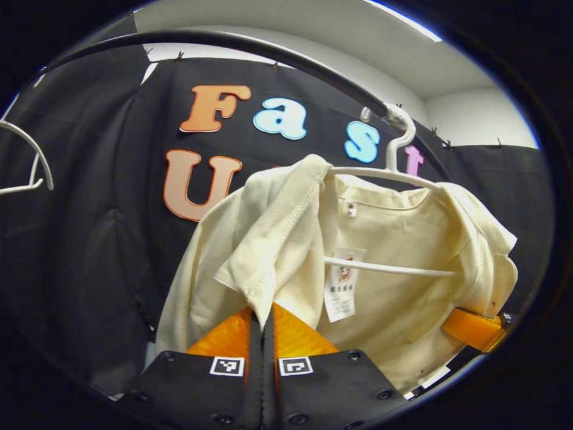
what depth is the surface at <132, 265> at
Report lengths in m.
0.65 meters
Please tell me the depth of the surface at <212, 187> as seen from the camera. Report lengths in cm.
68 centimeters
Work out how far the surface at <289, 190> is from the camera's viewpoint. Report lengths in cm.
15 centimeters
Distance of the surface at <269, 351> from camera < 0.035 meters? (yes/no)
No
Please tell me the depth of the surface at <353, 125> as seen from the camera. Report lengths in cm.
81 centimeters
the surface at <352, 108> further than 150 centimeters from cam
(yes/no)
No
